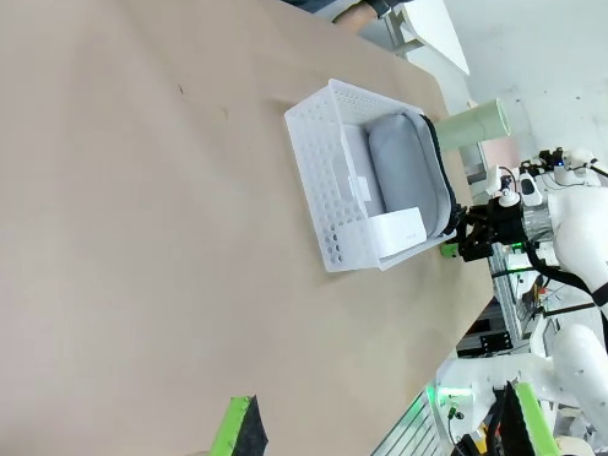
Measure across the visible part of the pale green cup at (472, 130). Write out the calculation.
Actual span ≈ 7.5 cm
Edge pixels: (466, 111), (477, 144)
Span in the image = √((477 − 466)² + (144 − 111)²) = 35 px
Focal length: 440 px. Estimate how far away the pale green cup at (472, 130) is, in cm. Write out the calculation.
Depth = focal length × actual span / span in the image = 440 × 7.5 / 35 = 94.3 cm
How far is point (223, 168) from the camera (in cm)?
39.5
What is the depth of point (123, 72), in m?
0.309
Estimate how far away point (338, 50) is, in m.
0.628
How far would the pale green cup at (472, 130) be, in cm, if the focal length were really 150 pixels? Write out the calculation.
Depth = focal length × actual span / span in the image = 150 × 7.5 / 35 = 32.1 cm
